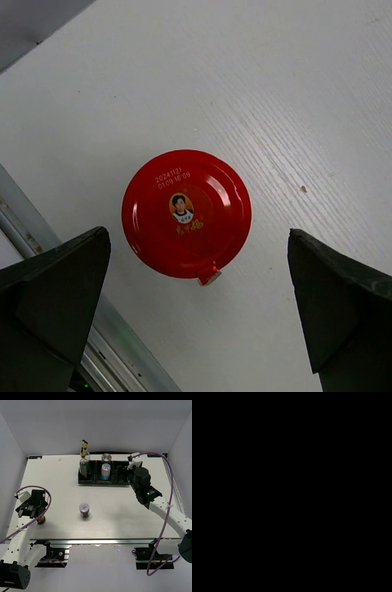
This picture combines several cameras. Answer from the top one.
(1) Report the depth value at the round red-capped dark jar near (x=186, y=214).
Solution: Approx. 16.0 cm.
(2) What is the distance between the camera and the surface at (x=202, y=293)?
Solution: Approx. 29.6 cm.
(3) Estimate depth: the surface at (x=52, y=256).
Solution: Approx. 10.5 cm.
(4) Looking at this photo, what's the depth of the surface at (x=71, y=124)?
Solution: Approx. 29.4 cm.
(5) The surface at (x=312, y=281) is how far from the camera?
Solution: Approx. 11.1 cm.
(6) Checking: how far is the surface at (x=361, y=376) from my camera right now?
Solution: Approx. 7.7 cm.
